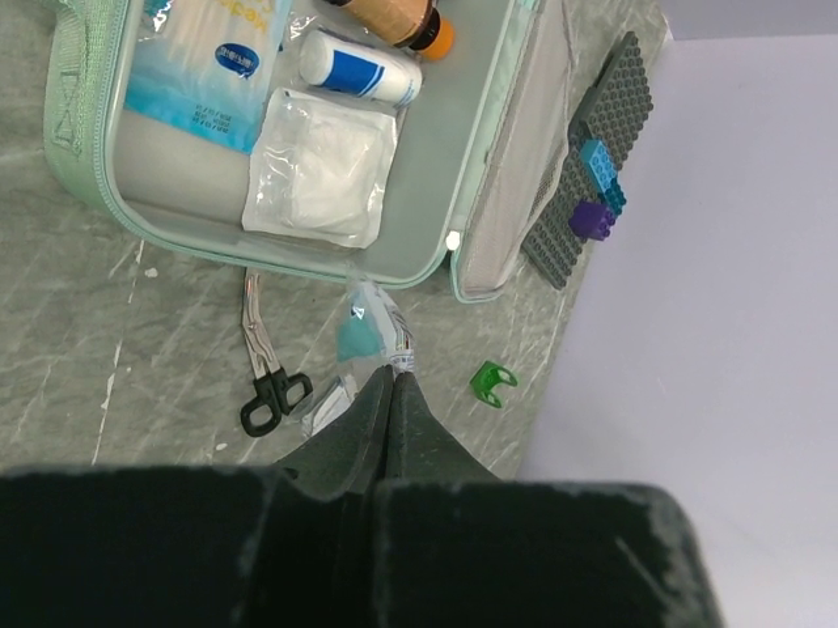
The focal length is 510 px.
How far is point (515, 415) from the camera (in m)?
0.719
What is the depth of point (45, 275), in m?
0.264
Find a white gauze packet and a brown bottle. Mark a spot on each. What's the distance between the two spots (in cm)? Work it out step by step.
White gauze packet: pixel (321, 160), depth ≈ 33.3 cm
Brown bottle: pixel (414, 25), depth ≈ 32.5 cm
Offset across the image ≈ 10.4 cm
Depth offset = 33.3 - 32.5 = 0.8 cm
Straight-line distance = √(offset across the image² + depth offset²) = √(10.4² + 0.8²) = 10.4 cm
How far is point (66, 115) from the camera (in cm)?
21.3
